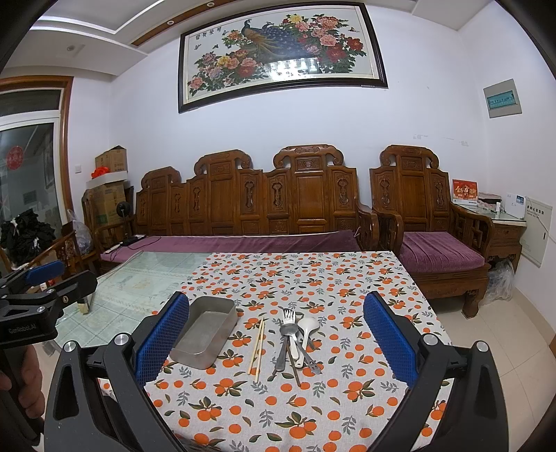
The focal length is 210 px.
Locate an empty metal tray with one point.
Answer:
(205, 330)

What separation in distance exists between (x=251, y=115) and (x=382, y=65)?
1.174 m

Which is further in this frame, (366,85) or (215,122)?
(215,122)

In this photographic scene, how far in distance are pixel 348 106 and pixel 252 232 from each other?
4.040 ft

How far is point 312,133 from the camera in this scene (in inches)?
57.76

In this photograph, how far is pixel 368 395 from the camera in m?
0.281

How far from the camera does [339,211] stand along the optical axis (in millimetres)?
1485

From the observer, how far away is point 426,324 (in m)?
0.411

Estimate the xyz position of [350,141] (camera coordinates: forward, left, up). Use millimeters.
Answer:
(1422, -552, 692)

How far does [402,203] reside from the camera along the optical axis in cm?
138.0

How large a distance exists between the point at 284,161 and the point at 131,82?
6.971 feet

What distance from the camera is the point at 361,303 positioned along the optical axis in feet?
1.823

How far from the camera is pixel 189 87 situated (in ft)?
4.936

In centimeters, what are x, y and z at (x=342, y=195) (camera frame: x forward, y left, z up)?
(147.7, -47.1, 28.1)

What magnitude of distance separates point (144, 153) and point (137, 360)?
236.6 cm

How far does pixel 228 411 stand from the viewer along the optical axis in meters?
0.276

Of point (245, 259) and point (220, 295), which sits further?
point (245, 259)
